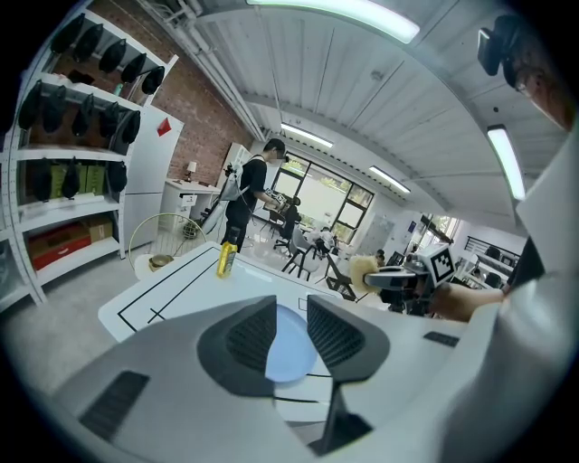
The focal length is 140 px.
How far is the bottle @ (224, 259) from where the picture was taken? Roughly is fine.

0.5 m.

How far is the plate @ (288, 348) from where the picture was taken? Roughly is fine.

0.3 m.

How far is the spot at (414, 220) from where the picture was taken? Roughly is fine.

4.1 m.

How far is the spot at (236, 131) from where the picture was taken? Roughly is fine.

3.0 m.

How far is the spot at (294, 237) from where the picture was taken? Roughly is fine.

1.8 m.

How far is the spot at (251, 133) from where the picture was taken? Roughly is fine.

3.7 m.

